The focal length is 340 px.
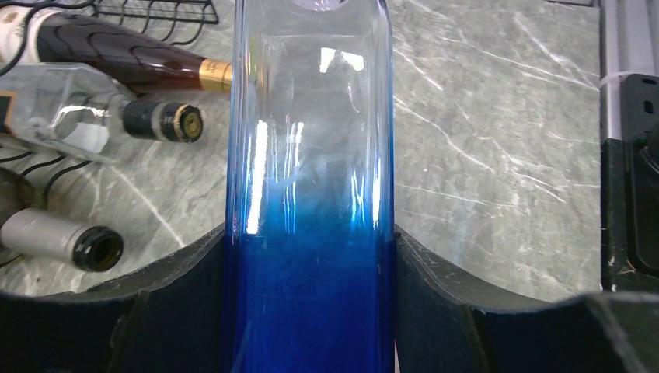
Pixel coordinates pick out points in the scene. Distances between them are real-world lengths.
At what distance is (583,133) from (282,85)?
290 millimetres

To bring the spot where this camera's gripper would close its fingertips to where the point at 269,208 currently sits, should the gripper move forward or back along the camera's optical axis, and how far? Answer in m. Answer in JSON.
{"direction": "back", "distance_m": 0.035}

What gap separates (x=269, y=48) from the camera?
4.88 inches

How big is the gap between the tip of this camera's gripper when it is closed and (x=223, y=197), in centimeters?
15.7

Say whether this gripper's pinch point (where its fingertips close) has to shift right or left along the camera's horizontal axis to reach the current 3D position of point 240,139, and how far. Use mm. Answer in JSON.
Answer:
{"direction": "left", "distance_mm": 25}

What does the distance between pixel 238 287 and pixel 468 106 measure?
0.283 m

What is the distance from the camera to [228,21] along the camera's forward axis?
1.421ft

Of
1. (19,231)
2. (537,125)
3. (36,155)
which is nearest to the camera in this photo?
(19,231)

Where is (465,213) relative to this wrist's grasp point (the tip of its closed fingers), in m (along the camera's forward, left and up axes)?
(0.107, -0.111, -0.001)

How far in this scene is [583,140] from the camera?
11.20 inches

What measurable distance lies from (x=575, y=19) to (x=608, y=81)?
10.9 centimetres

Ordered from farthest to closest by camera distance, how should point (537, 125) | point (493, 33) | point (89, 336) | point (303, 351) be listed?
point (493, 33) → point (537, 125) → point (303, 351) → point (89, 336)

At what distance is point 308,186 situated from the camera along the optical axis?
115 mm

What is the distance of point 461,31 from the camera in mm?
381

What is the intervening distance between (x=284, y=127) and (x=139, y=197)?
229mm

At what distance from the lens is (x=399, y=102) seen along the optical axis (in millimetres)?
326

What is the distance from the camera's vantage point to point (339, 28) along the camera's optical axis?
12.7 centimetres

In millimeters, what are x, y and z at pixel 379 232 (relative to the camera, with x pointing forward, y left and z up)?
(115, -17, -15)

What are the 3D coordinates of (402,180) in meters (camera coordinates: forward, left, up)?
(0.276, -0.061, 0.007)

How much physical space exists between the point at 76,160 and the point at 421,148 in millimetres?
325

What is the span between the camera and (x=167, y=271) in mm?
87

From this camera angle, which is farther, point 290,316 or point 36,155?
point 36,155

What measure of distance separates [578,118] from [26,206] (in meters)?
0.446

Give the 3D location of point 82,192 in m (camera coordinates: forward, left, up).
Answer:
(0.298, 0.221, -0.003)

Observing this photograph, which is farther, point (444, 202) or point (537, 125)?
point (537, 125)

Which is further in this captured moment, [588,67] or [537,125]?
[588,67]

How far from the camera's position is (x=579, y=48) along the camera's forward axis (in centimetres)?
34.9
